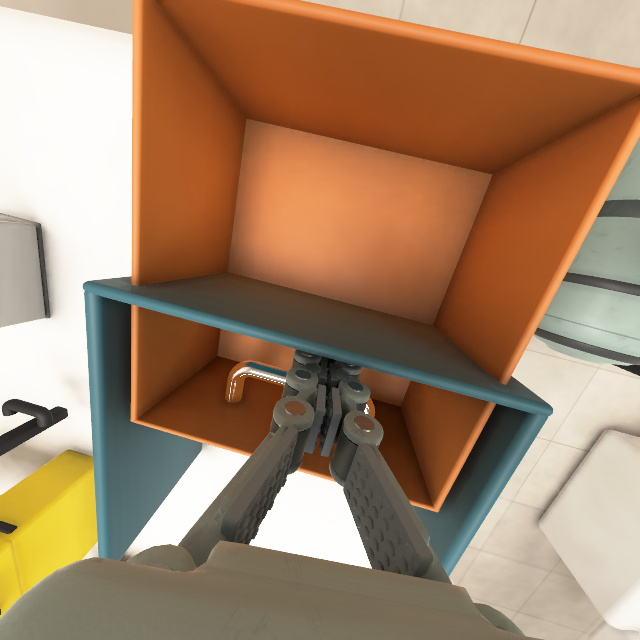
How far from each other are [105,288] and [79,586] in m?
0.12

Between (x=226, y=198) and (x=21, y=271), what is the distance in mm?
223

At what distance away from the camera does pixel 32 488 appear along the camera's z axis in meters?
0.26

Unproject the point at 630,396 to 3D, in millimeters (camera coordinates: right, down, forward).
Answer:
(1356, 334, 1044)

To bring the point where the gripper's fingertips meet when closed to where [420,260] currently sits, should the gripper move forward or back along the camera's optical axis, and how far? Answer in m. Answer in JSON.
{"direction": "forward", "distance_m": 0.044}

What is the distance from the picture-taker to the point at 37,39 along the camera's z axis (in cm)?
19.6

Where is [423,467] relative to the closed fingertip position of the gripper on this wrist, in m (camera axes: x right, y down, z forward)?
(0.066, 0.069, 0.012)

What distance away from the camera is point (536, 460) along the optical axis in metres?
1.18

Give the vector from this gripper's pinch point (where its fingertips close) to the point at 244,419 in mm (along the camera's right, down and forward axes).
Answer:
(-55, 40, 20)

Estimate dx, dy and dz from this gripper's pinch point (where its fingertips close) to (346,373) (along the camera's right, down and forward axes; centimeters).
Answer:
(1.1, -0.1, -2.2)

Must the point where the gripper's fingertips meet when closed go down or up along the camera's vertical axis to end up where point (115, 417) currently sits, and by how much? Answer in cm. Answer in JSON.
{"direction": "down", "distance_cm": 2.9}

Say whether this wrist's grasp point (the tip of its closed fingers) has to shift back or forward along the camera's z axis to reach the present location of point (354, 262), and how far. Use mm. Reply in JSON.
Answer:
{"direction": "forward", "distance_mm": 50}

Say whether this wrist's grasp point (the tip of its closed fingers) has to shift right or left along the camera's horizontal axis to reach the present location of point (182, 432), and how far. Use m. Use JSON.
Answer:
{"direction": "left", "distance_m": 0.086}

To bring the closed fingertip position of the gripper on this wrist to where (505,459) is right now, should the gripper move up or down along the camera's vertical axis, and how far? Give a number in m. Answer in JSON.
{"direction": "down", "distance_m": 0.036}

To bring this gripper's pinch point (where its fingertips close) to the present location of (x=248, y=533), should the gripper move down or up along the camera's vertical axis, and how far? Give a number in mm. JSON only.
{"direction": "down", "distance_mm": 24}

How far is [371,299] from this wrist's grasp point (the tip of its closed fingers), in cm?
8.4

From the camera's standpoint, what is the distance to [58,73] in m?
0.20

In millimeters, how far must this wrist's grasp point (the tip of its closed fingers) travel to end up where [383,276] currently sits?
96

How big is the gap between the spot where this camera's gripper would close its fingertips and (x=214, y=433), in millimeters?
80

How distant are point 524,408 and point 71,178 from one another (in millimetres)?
375
